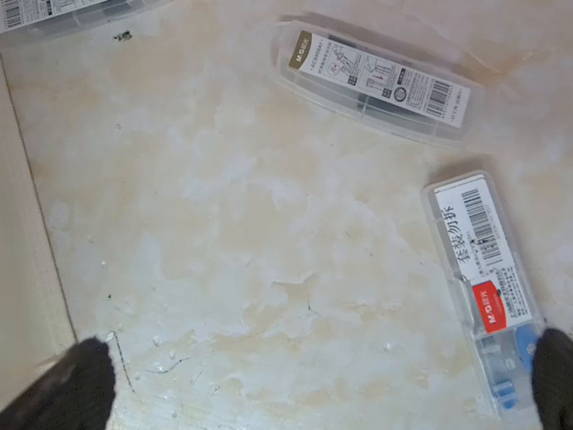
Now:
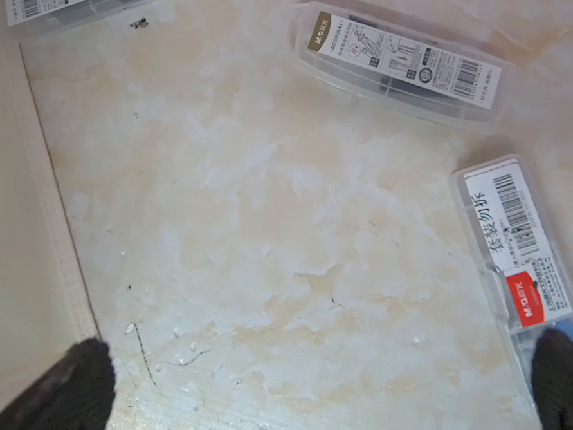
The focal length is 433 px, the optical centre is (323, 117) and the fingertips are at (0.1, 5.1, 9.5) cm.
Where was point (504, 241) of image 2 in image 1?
[471, 252]
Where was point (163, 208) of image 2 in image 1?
[144, 219]
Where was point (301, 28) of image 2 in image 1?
[283, 45]
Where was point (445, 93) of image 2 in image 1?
[419, 111]
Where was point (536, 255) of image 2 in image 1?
[499, 265]
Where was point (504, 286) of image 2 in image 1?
[470, 295]
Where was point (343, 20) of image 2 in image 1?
[323, 39]
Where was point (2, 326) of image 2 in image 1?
out of view
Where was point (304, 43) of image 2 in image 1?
[285, 60]
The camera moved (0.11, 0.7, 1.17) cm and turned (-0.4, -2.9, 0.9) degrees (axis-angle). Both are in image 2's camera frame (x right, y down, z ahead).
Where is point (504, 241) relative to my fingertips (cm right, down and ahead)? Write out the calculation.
Same point in image 1: (471, 252)
Lens distortion: small
With the camera's turn undone = (471, 252) rotated by (0.4, 2.9, -0.9) degrees = (498, 249)
Shift in y = 249 − 241 = 8 px, too small to triangulate
Estimated depth ≈ 23.5 cm
Right of the camera ≈ 9.9 cm
Down from the camera ≈ 6.3 cm
Offset = (right, down, depth) − fingertips = (9.9, 6.3, 23.5) − (0.1, 5.1, 9.5) = (9.8, 1.2, 14.0) cm
Between the fingers? no
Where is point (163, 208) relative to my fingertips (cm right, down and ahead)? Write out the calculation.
Same point in image 1: (144, 219)
Lens distortion: small
With the camera's turn undone = (144, 219) rotated by (0.4, 2.9, -0.9) degrees = (171, 216)
Shift in x = 171 − 163 = 8 px, too small to triangulate
Estimated depth ≈ 27.4 cm
Right of the camera ≈ -10.1 cm
Down from the camera ≈ 5.4 cm
Offset = (right, down, depth) − fingertips = (-10.1, 5.4, 27.4) − (0.1, 5.1, 9.5) = (-10.2, 0.3, 17.9) cm
Between the fingers? no
